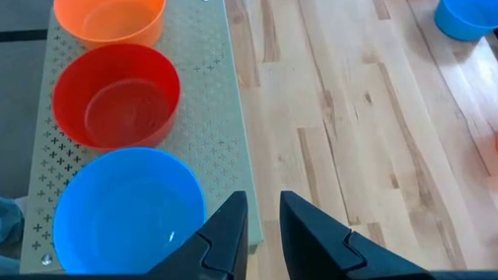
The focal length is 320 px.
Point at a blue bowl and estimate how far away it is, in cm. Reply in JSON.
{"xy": [130, 211], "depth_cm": 29.0}
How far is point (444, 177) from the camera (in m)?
0.472
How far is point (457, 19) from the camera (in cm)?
54.5
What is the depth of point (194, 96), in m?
0.355
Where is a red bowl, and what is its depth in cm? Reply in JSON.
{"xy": [117, 87], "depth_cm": 34.8}
